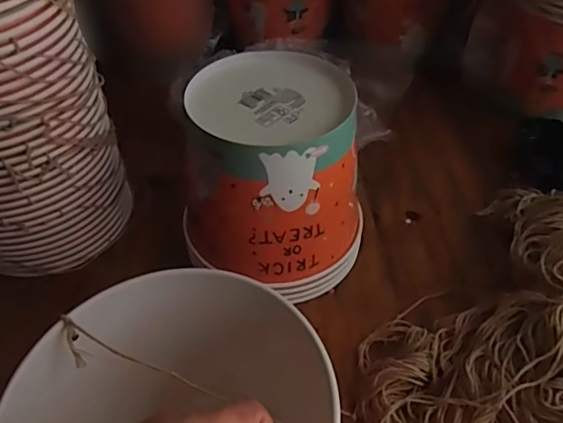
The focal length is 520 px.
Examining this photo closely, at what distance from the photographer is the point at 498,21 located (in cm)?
61.0

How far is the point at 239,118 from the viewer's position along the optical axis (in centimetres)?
37.7

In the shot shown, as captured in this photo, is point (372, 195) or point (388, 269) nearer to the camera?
point (388, 269)

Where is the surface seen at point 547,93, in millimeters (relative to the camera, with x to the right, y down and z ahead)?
(297, -132, 588)

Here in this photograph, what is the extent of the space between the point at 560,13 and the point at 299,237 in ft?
1.204

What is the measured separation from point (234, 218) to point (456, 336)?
0.190 meters

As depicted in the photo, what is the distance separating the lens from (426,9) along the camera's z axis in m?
0.657

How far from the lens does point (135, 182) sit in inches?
21.33

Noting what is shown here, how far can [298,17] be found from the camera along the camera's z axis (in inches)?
26.26

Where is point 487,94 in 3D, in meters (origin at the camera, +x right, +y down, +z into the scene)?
(0.246, -0.139, 0.627)

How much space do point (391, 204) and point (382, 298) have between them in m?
0.114

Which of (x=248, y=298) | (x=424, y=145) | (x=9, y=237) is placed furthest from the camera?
(x=424, y=145)

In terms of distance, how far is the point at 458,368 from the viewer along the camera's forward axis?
0.373 m

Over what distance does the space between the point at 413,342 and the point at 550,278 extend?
111mm

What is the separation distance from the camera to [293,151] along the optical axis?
0.351 meters

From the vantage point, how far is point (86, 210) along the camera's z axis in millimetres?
454

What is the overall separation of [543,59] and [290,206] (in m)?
0.369

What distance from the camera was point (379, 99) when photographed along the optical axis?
0.627 meters

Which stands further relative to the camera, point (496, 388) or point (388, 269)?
point (388, 269)

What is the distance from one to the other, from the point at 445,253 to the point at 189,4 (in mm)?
452

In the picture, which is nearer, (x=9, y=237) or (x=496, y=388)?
(x=496, y=388)

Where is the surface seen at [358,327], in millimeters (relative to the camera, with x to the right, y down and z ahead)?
(64, 96, 433)

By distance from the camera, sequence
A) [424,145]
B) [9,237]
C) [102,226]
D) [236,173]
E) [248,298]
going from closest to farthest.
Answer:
1. [248,298]
2. [236,173]
3. [9,237]
4. [102,226]
5. [424,145]
